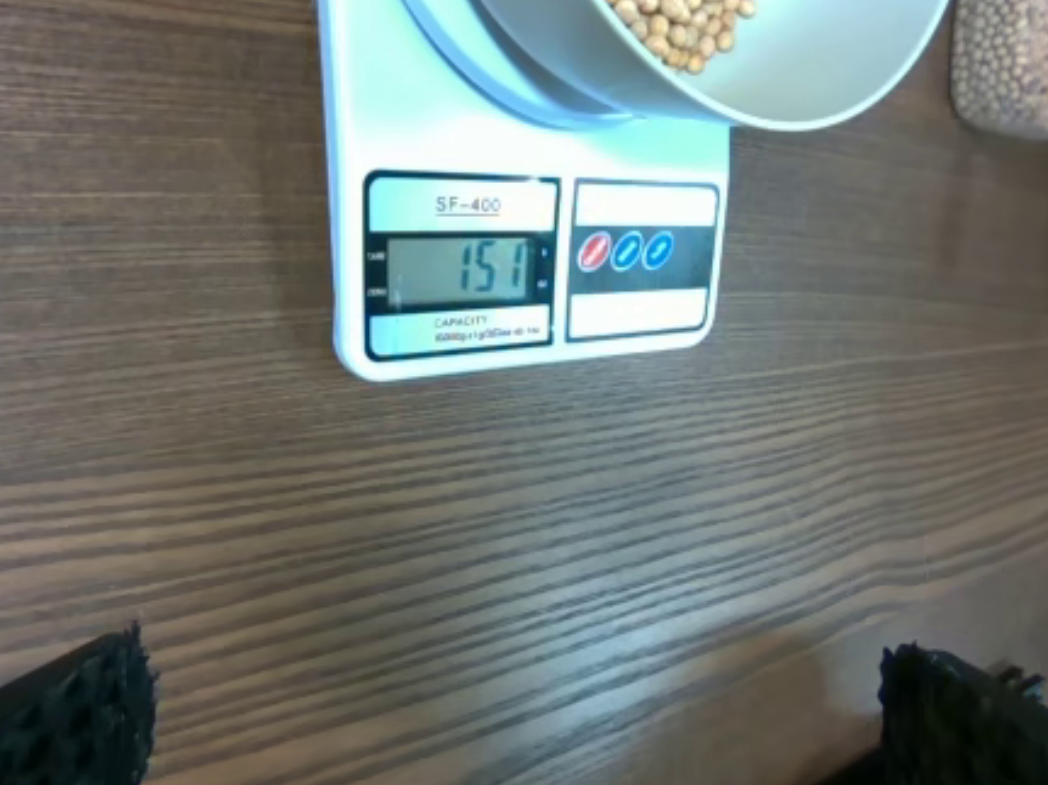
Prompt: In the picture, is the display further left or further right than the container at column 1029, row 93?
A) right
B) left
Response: B) left

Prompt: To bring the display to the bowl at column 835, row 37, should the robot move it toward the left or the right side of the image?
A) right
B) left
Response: A) right

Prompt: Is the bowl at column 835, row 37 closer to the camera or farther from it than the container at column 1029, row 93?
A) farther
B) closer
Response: B) closer

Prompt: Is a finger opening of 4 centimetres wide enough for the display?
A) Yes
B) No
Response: A) Yes

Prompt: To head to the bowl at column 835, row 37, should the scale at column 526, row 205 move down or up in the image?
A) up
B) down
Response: A) up

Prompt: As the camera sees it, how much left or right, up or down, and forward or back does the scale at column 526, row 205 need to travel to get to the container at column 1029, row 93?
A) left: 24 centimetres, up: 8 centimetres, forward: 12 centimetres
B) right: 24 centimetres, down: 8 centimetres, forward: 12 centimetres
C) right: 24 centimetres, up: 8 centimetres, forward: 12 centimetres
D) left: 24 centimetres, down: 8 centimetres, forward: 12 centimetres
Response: C) right: 24 centimetres, up: 8 centimetres, forward: 12 centimetres

